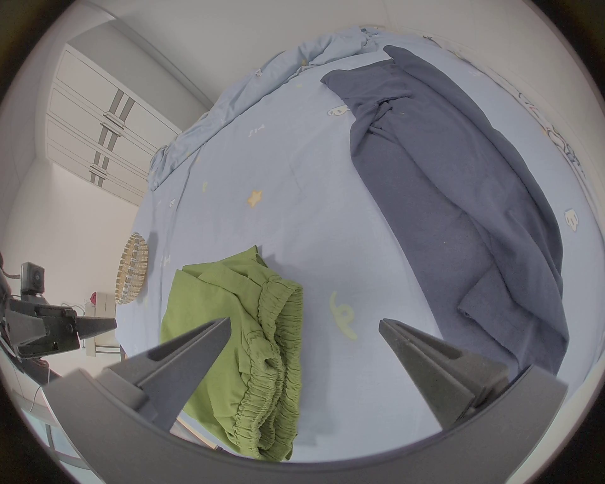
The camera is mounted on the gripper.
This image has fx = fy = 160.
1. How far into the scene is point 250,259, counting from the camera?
approx. 19.7 centimeters
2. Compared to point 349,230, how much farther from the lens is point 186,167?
approx. 37.1 centimeters
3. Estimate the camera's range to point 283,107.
approx. 36.0 centimeters
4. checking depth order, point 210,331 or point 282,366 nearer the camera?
point 210,331
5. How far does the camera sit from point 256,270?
approx. 17.0 centimeters
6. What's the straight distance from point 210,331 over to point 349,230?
approx. 16.3 centimeters
